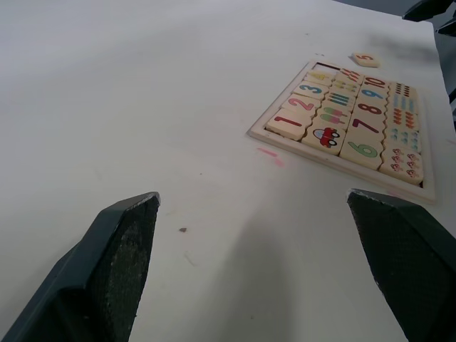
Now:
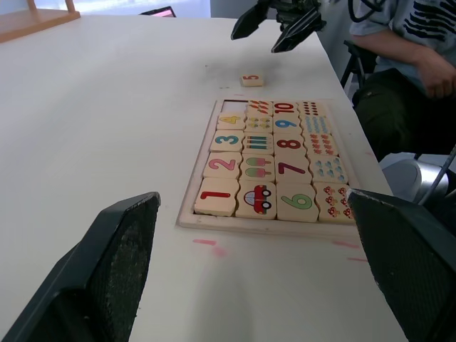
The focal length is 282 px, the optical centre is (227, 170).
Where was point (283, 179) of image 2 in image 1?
[355, 131]
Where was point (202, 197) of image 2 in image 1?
[276, 119]
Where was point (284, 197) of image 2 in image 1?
[351, 143]
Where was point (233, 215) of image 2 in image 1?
[299, 140]
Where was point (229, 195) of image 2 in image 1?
[300, 125]
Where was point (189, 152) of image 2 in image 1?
[272, 89]
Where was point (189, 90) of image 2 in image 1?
[287, 47]
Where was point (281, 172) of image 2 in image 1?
[355, 125]
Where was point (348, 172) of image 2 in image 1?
[423, 145]
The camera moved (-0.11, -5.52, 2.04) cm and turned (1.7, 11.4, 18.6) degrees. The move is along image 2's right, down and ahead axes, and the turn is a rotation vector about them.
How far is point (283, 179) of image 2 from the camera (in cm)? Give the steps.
In image 1: (355, 131)
Lens distortion: small
Corrected for the turn = (355, 131) rotated by (-1.7, -11.4, -18.6) degrees = (276, 114)
Shift in y = 114 − 179 = -65 px
Pixels from centre = 114 − 170 = -56 px
Depth = (focal length × move down − pixels from centre × move ahead) ÷ shift = (282 × (-5.52) − (-56) × 2.04) ÷ (-65) = (-1556.64 − (-114.24)) ÷ (-65) = -1442.4 ÷ (-65) = 22.2 cm
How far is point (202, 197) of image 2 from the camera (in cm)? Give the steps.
In image 1: (276, 119)
Lens distortion: small
Corrected for the turn = (276, 119) rotated by (-1.7, -11.4, -18.6) degrees = (203, 124)
Shift in y = 124 − 197 = -73 px
Pixels from centre = 124 − 170 = -46 px
Depth = (focal length × move down − pixels from centre × move ahead) ÷ shift = (282 × (-5.52) − (-46) × 2.04) ÷ (-73) = (-1556.64 − (-93.84)) ÷ (-73) = -1462.8 ÷ (-73) = 20.0 cm
